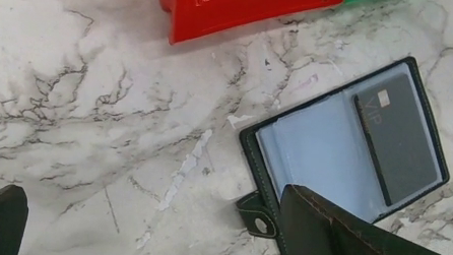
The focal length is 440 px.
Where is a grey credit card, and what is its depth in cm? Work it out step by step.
Pixel: (386, 103)
Edges: (380, 83), (414, 193)
Span in pixels = sqrt((414 - 380)^2 + (193 - 83)^2) = 115 px
Actual span: about 8.7 cm
Distance from the camera = focal length * actual span / span in pixels = 440 * 8.7 / 115 = 33.3 cm
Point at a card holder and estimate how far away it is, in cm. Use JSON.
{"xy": [350, 144], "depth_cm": 30.6}
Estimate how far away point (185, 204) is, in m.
0.279
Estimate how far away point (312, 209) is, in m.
0.119
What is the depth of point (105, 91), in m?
0.263
